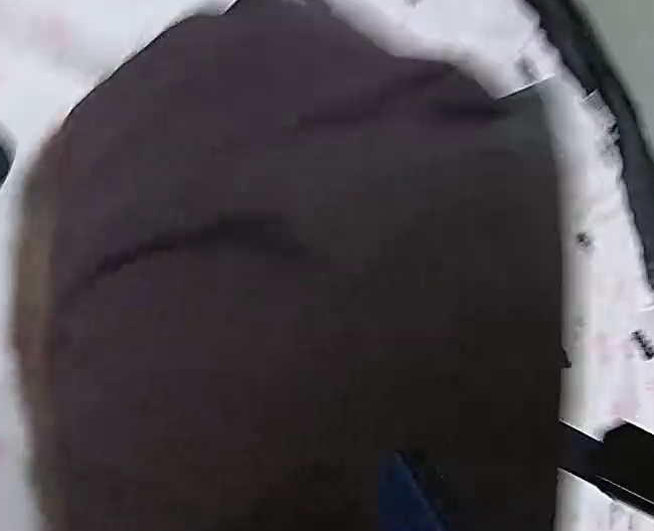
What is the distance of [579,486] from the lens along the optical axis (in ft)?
1.170

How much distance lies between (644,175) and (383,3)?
406 mm

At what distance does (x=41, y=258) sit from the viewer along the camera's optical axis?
0.169m

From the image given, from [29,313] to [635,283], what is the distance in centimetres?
53.6

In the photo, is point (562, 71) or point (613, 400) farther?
point (562, 71)

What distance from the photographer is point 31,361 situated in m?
0.158

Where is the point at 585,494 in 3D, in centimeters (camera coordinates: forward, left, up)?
(36.1, -17.6, -14.2)

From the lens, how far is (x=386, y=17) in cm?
36.1

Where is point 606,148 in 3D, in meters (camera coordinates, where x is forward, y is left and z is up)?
(0.588, -0.294, 0.119)

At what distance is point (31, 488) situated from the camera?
0.483ft

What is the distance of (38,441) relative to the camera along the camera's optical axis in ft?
0.502

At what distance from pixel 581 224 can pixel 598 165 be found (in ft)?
0.383

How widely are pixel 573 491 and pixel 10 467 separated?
1.078ft

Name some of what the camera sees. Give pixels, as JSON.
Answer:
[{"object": "garment", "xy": [300, 336]}]

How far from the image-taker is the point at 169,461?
14.8 centimetres

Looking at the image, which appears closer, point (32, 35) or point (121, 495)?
point (121, 495)

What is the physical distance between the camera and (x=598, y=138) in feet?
1.901

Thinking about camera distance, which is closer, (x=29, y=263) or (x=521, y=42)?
(x=29, y=263)
